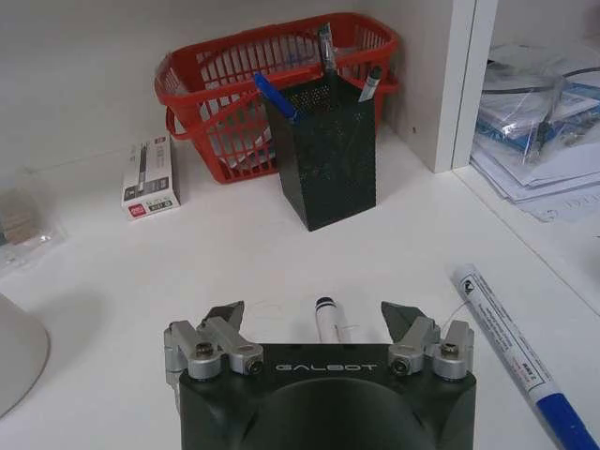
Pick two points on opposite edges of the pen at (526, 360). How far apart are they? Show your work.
True span ≈ 1.7 cm
Edges: (511, 371), (535, 354)
Span in the image = √((535 - 511)² + (371 - 354)²) = 29 px
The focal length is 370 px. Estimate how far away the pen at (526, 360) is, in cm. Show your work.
Distance = focal length × true span / span in the image = 370 × 1.7 / 29 = 21.7 cm
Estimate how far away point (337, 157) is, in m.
0.301
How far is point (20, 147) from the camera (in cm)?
50.2
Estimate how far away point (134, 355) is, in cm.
26.9
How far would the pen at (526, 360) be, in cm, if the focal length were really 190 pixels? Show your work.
Distance = focal length × true span / span in the image = 190 × 1.7 / 29 = 11.1 cm
